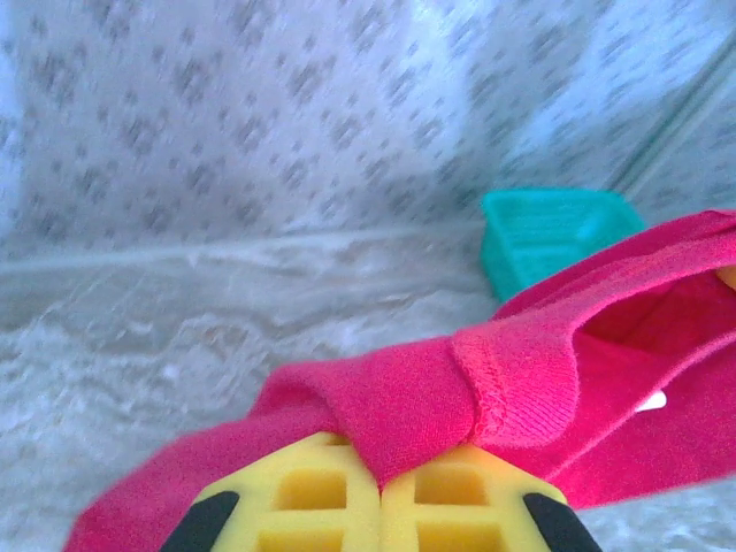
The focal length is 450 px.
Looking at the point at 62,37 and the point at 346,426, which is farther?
the point at 62,37

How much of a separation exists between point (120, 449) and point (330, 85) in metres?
0.44

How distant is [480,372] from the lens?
0.260 feet

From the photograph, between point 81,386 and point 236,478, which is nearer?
point 236,478

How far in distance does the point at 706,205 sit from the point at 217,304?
0.75m

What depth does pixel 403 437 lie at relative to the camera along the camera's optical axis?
0.07 m

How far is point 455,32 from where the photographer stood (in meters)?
0.49

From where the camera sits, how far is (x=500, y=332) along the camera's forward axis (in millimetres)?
91

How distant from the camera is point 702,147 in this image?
0.70 m

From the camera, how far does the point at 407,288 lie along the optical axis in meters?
0.65

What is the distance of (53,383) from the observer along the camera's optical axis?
18.31 inches

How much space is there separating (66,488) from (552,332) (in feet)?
1.62

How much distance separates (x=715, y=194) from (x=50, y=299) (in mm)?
932

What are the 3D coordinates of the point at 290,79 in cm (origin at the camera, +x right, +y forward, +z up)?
(-8.9, 47.9, 21.0)

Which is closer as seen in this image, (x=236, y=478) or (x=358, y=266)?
(x=236, y=478)

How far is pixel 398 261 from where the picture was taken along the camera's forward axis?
2.209 feet

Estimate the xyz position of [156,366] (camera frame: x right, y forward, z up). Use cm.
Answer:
(-24.2, 50.1, -10.0)
